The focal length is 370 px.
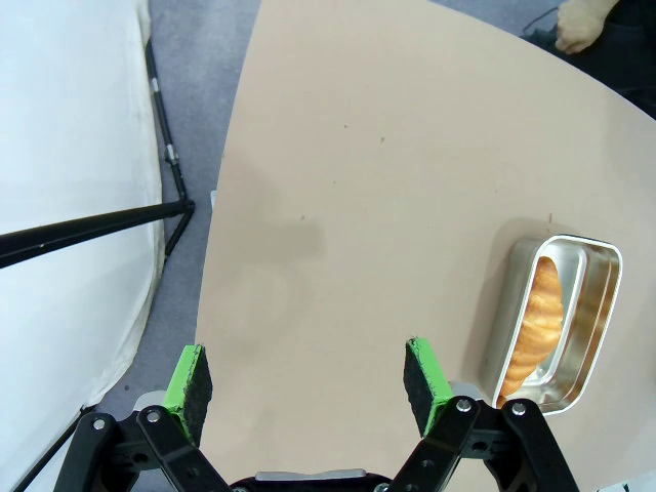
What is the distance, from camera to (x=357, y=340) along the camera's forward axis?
338 mm

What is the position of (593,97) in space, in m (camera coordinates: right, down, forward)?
(0.290, -0.167, 0.306)

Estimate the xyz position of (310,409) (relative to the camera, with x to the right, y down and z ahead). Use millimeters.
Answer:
(-18, 159, 351)

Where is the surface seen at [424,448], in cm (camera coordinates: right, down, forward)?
(2.3, 4.7, 7.9)

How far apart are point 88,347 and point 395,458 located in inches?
39.59

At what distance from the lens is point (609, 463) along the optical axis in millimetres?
431

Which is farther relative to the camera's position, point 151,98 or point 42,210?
point 151,98

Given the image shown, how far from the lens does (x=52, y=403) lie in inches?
33.49

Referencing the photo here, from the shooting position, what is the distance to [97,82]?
2.579 ft

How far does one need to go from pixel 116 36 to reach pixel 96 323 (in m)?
0.862

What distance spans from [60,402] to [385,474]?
42.49 inches

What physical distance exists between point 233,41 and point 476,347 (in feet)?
3.722

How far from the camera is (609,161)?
1.055ft

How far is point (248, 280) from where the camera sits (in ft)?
1.049

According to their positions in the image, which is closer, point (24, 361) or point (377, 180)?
point (377, 180)

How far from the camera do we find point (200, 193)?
1.135 m

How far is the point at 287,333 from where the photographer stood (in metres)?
0.332

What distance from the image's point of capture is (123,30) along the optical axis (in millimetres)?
896

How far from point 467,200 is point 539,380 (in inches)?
9.31

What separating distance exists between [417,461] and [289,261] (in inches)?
9.96

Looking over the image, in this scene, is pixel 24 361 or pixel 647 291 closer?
pixel 647 291

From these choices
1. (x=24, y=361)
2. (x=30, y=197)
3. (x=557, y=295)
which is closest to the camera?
(x=557, y=295)

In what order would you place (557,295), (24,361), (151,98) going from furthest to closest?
(151,98), (24,361), (557,295)
